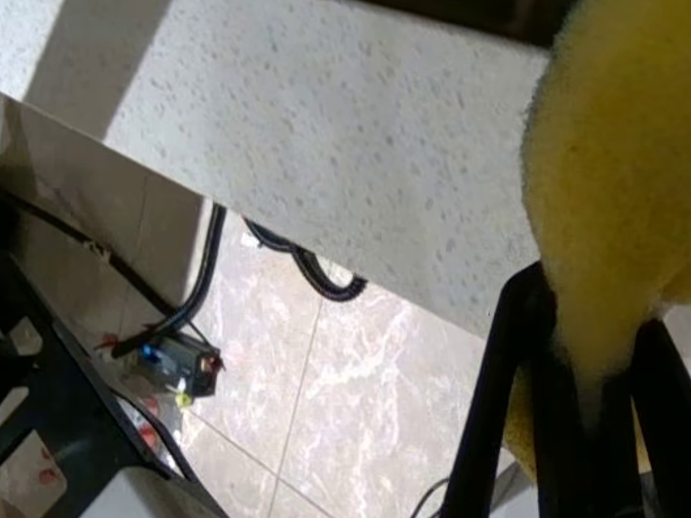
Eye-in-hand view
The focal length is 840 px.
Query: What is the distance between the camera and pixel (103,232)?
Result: about 2.102 metres
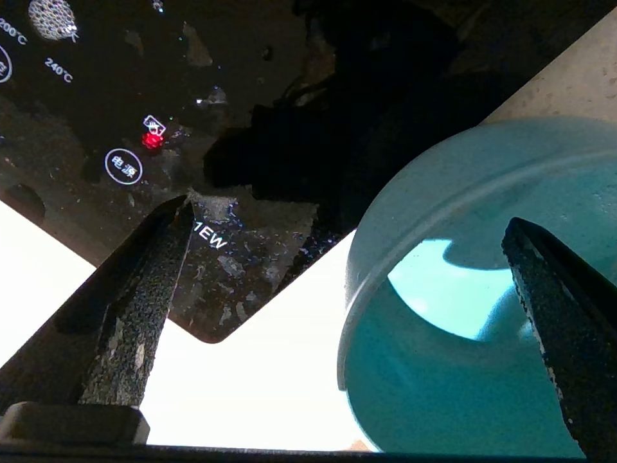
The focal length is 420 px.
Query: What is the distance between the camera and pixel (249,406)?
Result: about 0.202 metres
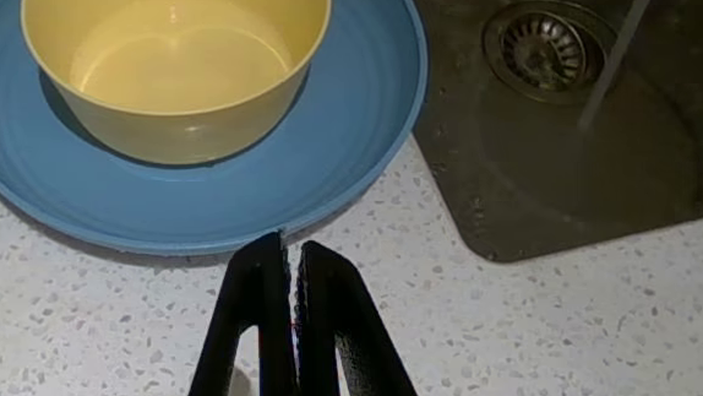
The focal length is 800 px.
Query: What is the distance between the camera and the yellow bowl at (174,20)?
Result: about 0.386 metres
